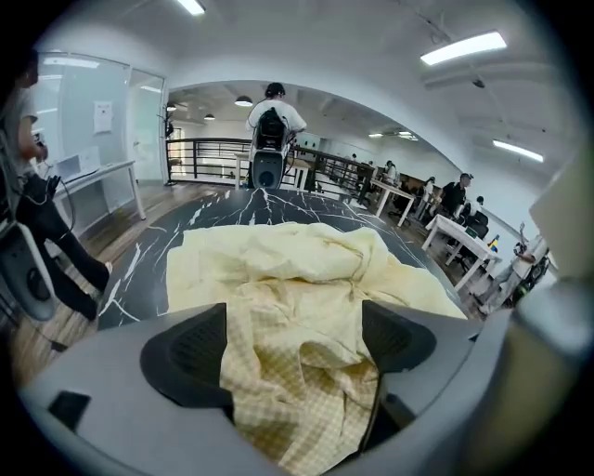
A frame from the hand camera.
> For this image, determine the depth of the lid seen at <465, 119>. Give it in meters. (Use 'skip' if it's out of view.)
skip
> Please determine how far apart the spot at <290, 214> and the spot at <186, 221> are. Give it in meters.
0.27 m.
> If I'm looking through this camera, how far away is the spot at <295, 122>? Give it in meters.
1.23 m.
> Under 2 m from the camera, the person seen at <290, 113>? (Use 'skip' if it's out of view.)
Yes.
